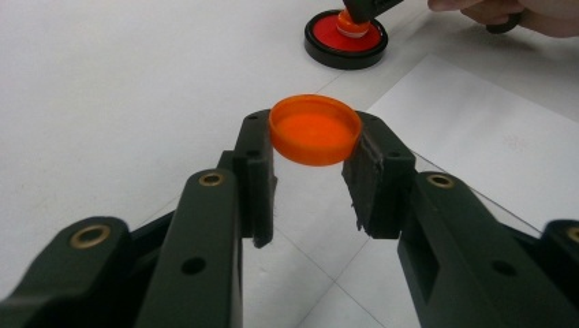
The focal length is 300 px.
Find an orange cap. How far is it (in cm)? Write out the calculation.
Location: (314, 130)
Edges: (271, 130), (361, 130)
Span in the image = 361 - 271 = 90 px
Actual span ~ 3.1 cm
Distance = focal length * actual span / span in the image = 300 * 3.1 / 90 = 10.3 cm
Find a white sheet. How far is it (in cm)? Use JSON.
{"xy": [479, 145], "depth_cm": 19.6}
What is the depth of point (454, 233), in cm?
6.1
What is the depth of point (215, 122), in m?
0.20
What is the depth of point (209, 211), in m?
0.07
